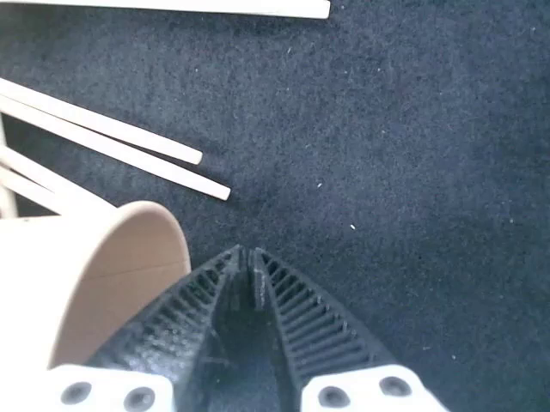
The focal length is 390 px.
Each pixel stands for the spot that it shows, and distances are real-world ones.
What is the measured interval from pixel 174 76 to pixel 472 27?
115 millimetres

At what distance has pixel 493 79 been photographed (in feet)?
0.479

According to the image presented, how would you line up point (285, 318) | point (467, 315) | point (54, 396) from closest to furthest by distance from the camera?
point (54, 396) < point (285, 318) < point (467, 315)

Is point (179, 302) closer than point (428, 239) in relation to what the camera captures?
Yes

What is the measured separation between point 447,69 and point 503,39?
0.91 inches

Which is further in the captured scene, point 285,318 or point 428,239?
point 428,239

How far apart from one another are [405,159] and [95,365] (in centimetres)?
12.1

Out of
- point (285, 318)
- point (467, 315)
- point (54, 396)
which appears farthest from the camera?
point (467, 315)

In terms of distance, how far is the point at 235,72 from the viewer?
0.502ft

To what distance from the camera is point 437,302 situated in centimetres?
14.7

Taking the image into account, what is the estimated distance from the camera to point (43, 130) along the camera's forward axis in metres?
0.156

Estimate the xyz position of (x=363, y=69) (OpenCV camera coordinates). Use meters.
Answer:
(0.036, -0.050, 0.150)

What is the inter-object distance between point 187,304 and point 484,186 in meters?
0.115

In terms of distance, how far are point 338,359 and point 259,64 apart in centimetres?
11.2

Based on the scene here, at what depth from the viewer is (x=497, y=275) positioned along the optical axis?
0.145 metres

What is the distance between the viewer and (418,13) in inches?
5.85

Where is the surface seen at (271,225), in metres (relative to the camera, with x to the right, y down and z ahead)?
(0.000, 0.010, 0.152)

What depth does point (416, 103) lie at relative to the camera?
0.488 ft

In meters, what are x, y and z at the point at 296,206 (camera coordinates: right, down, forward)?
(0.010, 0.002, 0.152)

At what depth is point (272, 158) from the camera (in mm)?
152

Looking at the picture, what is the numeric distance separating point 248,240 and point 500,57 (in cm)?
11.7

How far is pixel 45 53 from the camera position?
158 millimetres

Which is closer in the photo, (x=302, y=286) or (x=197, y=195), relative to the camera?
(x=302, y=286)
